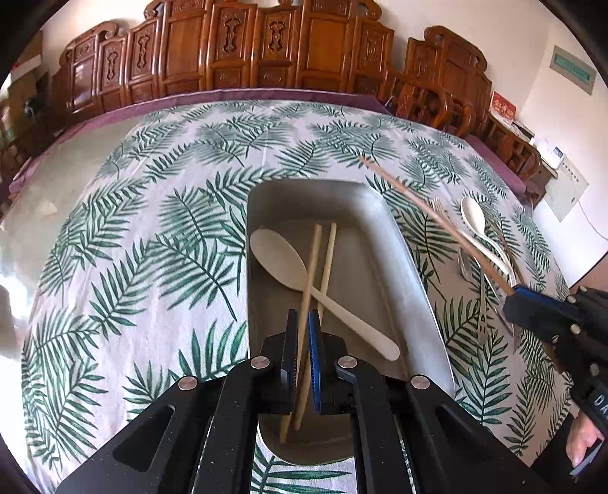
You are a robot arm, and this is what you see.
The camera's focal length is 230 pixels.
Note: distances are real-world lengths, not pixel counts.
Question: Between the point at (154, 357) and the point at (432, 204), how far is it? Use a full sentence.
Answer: The point at (432, 204) and the point at (154, 357) sit about 38 centimeters from each other.

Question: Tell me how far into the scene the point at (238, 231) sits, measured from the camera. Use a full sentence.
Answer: The depth at the point at (238, 231) is 23 centimeters.

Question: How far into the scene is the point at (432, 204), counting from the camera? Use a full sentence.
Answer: The point at (432, 204) sits 30 centimeters from the camera.

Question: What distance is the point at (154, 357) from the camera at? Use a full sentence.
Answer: From where the picture was taken, the point at (154, 357) is about 14 centimeters away.

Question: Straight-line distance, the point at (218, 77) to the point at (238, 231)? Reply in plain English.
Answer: Straight-line distance, the point at (218, 77) to the point at (238, 231): 109 centimeters.

